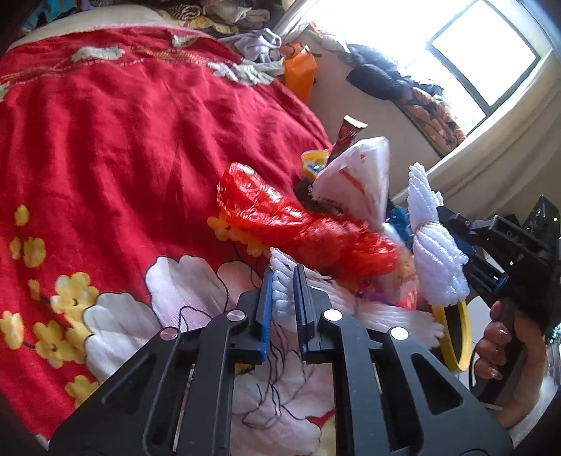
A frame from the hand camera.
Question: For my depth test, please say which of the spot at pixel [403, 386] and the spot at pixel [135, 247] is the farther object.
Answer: the spot at pixel [135, 247]

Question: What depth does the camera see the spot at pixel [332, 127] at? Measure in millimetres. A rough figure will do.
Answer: around 1445 mm

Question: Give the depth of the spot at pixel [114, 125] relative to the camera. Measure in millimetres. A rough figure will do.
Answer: around 124 mm

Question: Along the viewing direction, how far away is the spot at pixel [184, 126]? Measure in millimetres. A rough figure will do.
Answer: around 173 mm

